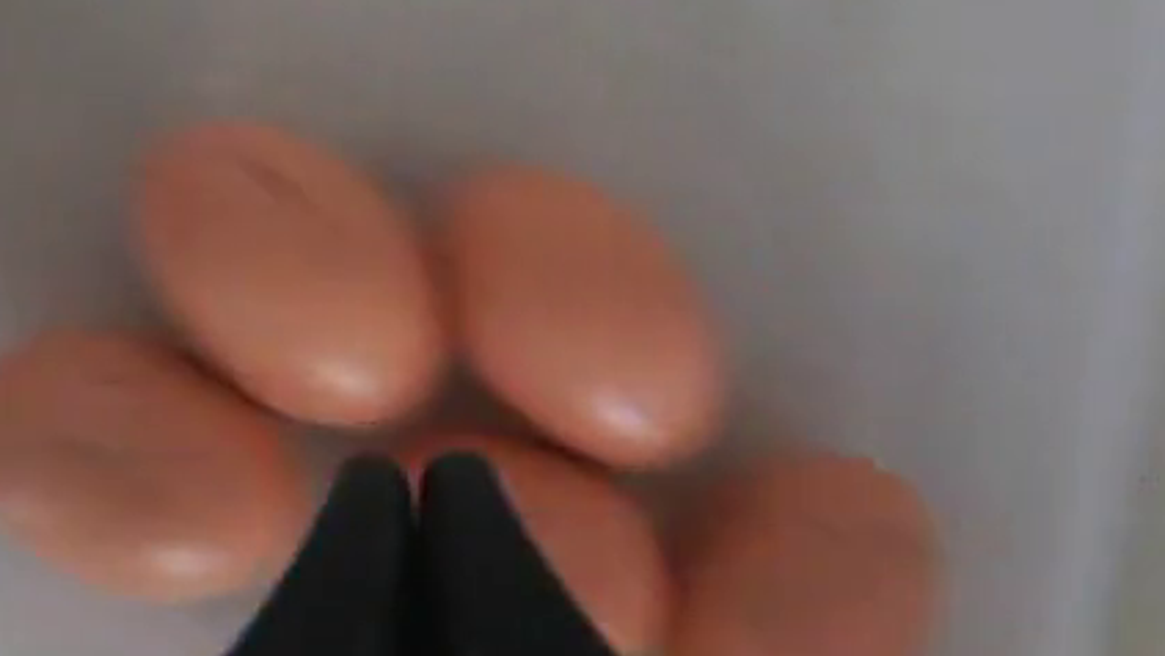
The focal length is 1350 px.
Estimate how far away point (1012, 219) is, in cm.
29.6
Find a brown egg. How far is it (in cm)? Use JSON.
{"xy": [122, 467], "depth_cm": 21.7}
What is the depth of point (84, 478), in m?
0.215
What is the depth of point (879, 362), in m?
0.290
